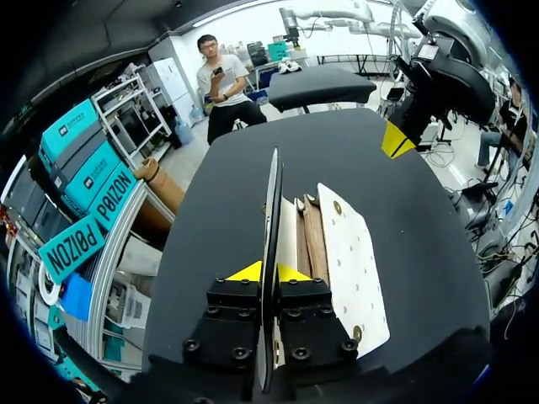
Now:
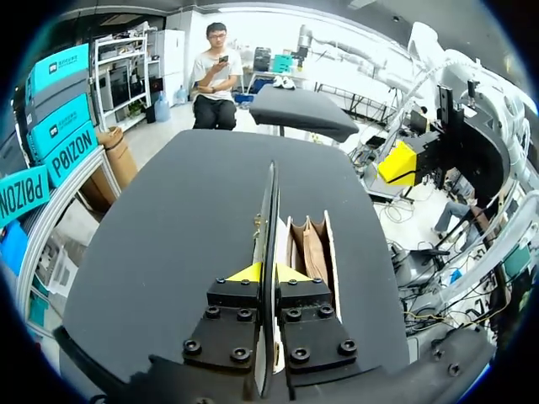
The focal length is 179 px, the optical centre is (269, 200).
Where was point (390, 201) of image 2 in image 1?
[429, 148]
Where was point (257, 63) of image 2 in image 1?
[254, 59]
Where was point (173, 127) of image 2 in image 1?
[201, 144]
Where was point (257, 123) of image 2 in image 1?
[281, 111]
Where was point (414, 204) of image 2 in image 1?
[452, 144]
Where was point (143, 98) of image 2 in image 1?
[161, 128]
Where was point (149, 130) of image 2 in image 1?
[179, 155]
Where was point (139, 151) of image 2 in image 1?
[178, 175]
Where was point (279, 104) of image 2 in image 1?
[292, 88]
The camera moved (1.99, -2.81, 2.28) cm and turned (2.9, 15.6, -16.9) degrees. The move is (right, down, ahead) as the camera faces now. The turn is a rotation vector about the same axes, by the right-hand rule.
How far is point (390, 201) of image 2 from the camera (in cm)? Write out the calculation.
Same point in image 1: (429, 148)
Lens distortion: too large to triangulate
Depth by eye: about 174.1 cm
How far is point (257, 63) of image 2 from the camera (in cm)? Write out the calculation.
Same point in image 1: (254, 59)
Lens distortion: too large to triangulate
Depth by eye: about 352.4 cm
